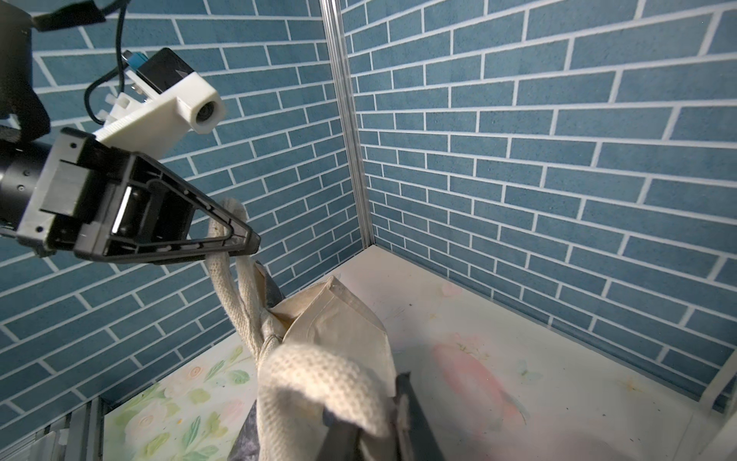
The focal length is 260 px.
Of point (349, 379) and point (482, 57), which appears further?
point (482, 57)

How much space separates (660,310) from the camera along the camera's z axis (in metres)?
0.400

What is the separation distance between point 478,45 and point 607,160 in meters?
0.264

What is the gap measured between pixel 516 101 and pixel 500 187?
5.66 inches

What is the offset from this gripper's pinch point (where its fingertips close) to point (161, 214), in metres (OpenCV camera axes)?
(-0.146, -0.067, 0.084)

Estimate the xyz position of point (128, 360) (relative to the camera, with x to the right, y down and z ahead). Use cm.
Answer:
(-52.2, 23.9, 54.9)

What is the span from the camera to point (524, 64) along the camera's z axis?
0.404 meters

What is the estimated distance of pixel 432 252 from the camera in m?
0.734

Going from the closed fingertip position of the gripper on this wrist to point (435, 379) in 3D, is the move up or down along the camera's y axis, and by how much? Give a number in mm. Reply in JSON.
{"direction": "down", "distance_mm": 187}

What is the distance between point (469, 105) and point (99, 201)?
0.529 m

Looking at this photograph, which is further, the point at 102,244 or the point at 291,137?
the point at 291,137

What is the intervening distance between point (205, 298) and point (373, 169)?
21.35 inches

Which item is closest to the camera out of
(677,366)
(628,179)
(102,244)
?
(102,244)

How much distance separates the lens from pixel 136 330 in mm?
543

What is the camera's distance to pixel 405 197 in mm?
723

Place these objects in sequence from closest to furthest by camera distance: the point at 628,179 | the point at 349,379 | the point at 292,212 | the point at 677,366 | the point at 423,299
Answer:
the point at 349,379 → the point at 628,179 → the point at 677,366 → the point at 423,299 → the point at 292,212

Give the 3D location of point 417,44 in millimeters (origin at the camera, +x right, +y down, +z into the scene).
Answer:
(86, -367, 520)

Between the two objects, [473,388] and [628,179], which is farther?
[473,388]

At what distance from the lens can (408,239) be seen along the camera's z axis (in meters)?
0.786

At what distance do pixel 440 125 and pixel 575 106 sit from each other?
237 mm

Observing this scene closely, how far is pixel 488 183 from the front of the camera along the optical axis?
0.528 m

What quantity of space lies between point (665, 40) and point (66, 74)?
80.5 cm

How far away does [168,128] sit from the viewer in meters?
0.191

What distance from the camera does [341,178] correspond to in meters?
0.801

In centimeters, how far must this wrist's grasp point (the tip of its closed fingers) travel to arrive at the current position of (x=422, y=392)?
42.4

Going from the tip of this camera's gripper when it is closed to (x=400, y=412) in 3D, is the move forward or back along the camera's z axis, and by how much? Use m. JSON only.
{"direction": "back", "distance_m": 0.020}

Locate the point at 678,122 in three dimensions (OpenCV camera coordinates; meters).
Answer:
(0.369, -0.135, 0.315)
